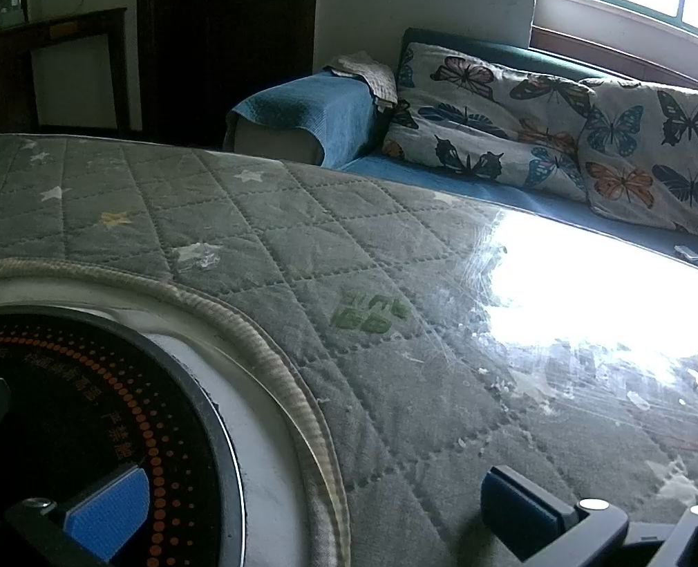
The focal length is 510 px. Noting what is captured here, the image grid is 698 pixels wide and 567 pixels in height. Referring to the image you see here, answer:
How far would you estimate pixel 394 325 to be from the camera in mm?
226

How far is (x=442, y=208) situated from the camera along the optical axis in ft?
1.130

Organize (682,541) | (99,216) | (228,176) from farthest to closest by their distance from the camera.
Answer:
(228,176), (99,216), (682,541)

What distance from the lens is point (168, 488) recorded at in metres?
0.149

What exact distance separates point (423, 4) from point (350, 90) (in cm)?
63.9

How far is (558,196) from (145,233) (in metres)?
1.293

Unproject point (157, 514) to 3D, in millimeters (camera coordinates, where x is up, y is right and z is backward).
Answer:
(-71, -59, -140)

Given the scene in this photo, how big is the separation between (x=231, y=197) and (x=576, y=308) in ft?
0.729

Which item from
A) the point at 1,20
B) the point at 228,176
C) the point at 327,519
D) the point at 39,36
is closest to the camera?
the point at 327,519

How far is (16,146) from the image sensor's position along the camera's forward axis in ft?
1.451

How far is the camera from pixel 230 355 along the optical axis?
20.5cm

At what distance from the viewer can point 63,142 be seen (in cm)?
44.4

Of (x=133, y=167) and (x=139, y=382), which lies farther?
(x=133, y=167)

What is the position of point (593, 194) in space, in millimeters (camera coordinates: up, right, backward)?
(266, 690, -1330)

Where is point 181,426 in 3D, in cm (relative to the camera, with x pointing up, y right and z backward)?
(-5.0, -6.0, -17.2)

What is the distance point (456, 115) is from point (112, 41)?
64.22 inches

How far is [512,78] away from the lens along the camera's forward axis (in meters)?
1.433

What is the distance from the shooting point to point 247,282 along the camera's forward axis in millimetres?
246

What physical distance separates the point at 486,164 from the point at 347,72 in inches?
19.48

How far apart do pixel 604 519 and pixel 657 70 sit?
2.161m

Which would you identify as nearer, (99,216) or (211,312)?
(211,312)

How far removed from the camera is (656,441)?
17.8cm

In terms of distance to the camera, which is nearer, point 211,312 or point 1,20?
point 211,312
